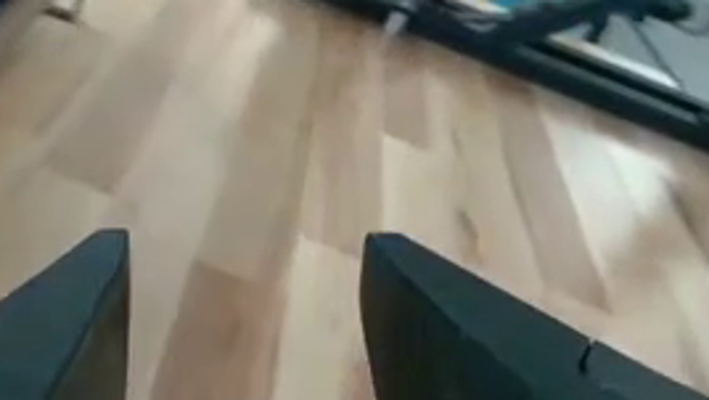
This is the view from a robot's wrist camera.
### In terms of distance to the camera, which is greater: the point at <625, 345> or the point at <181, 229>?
The point at <625, 345>

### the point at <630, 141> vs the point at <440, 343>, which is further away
The point at <630, 141>

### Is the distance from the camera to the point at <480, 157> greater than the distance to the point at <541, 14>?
No

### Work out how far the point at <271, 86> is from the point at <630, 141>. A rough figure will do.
333mm

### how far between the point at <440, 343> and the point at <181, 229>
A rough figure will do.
314mm

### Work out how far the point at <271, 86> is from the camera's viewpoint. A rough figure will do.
545mm

